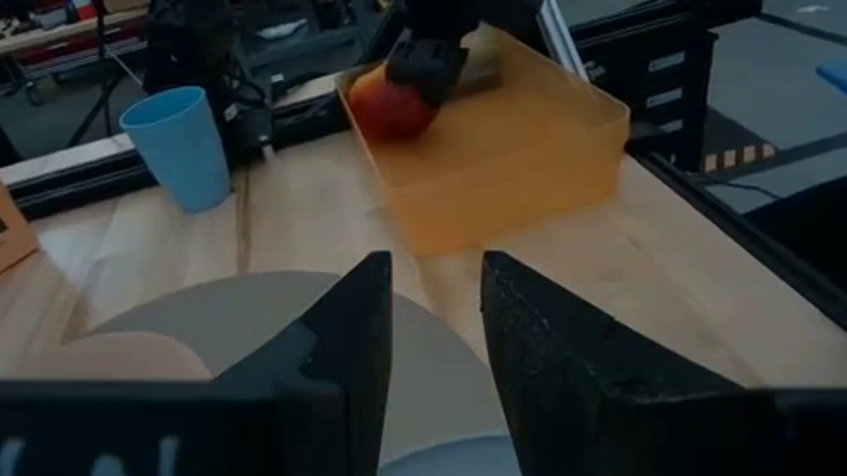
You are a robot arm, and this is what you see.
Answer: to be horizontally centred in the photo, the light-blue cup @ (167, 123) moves right.
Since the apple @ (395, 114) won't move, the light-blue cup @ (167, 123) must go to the right in the image to meet it.
